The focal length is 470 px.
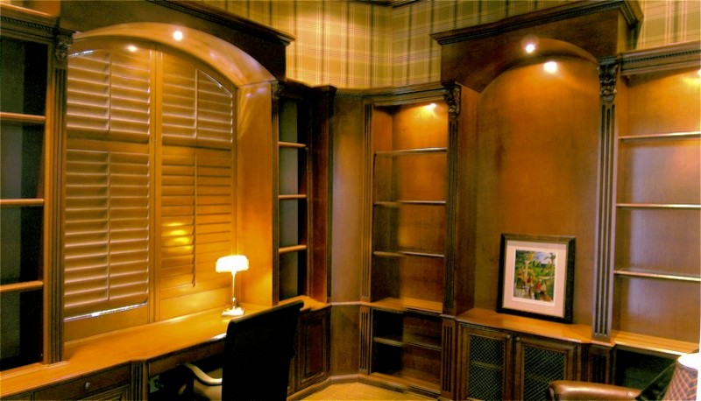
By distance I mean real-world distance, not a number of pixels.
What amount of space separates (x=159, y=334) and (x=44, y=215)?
3.41 ft

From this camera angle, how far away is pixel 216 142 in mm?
3566

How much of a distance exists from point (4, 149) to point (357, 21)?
3.09 metres

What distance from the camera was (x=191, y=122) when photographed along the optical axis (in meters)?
3.39

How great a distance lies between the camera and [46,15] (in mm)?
2379

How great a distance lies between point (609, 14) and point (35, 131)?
138 inches

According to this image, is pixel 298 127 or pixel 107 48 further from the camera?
pixel 298 127

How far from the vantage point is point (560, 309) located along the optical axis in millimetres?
3477

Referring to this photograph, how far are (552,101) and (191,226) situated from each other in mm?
2868

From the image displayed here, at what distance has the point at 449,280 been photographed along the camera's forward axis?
3.69 meters

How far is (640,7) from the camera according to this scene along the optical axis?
10.7 feet

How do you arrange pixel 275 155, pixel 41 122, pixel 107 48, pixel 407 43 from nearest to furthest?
pixel 41 122 < pixel 107 48 < pixel 275 155 < pixel 407 43

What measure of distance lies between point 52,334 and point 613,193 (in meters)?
3.42

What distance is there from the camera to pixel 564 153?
11.6 feet

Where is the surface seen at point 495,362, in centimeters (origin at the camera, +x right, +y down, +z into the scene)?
(108, 120, 347)

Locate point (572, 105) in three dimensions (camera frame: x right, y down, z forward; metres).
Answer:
(1.66, -0.71, 3.49)

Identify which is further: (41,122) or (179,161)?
(179,161)

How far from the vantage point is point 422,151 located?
389 cm

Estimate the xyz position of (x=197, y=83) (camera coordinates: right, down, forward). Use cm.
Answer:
(-112, -86, 342)

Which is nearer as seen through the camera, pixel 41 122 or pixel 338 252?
pixel 41 122

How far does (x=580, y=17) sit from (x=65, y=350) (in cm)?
378

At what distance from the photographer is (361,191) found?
415 cm

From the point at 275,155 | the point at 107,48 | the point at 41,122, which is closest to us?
the point at 41,122
